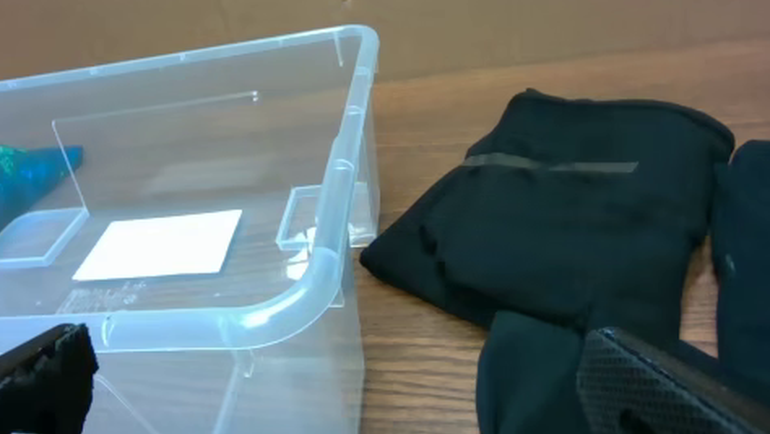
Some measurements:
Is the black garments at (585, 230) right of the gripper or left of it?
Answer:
Right.
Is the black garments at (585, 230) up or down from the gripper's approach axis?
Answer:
Down.
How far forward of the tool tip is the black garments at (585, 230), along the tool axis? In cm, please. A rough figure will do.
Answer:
18 centimetres.
